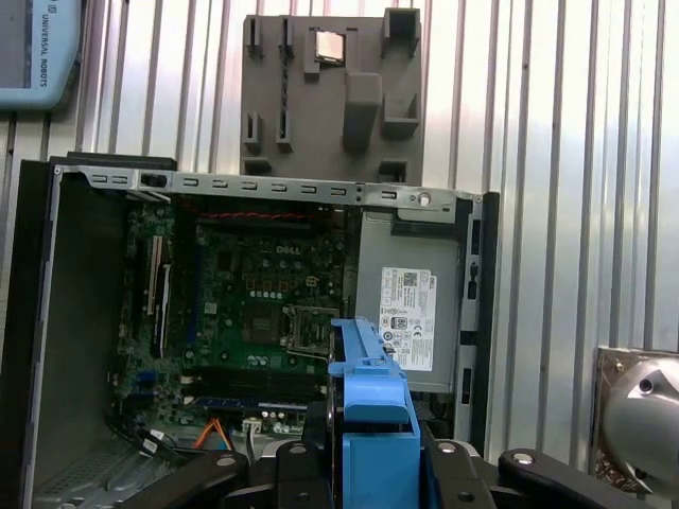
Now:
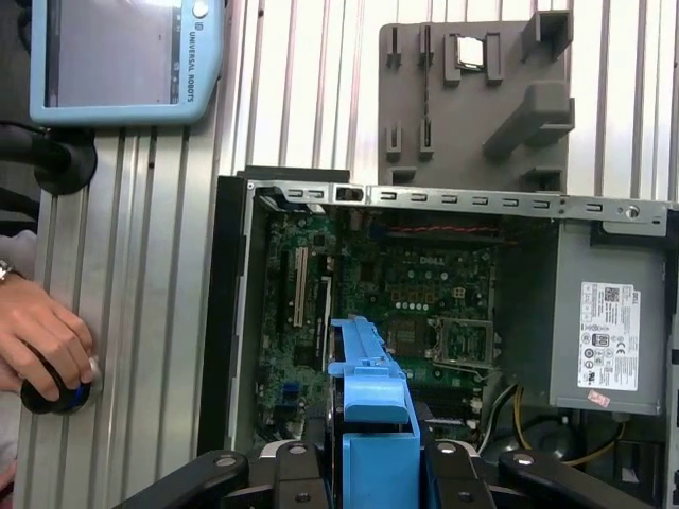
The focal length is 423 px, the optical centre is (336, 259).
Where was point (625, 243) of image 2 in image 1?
[423, 230]
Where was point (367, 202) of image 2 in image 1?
[170, 188]
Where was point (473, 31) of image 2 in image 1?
[333, 25]
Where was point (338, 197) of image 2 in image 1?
[143, 183]
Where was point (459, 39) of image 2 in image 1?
[318, 33]
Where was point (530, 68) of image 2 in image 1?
[390, 64]
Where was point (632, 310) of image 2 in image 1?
[429, 294]
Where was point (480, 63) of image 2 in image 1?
[339, 57]
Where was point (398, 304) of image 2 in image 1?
[252, 293]
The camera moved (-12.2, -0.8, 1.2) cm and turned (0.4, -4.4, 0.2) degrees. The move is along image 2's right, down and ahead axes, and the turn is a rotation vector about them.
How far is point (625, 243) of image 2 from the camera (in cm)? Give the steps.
In image 1: (423, 230)
Lens distortion: small
Without the rotation = (423, 230) rotated by (-0.4, 4.4, -0.2) degrees = (457, 232)
Parallax in x = 457 - 625 = -168 px
Pixels from centre = 457 - 336 = 121 px
Depth = (focal length * move right - pixels from centre * move ahead) / parallax = (423 * (-12.2) - 121 * 1.2) / (-168) = (-5160.6 - 145.2) / (-168) = -5305.8 / (-168) = 31.6 cm
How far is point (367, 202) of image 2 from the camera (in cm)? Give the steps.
In image 1: (170, 188)
Lens distortion: small
Without the rotation = (170, 188) rotated by (-0.4, 4.4, -0.2) degrees = (206, 193)
Parallax in x = 206 - 367 = -161 px
Pixels from centre = 206 - 336 = -130 px
Depth = (focal length * move right - pixels from centre * move ahead) / parallax = (423 * (-12.2) - (-130) * 1.2) / (-161) = (-5160.6 - (-156)) / (-161) = -5004.6 / (-161) = 31.1 cm
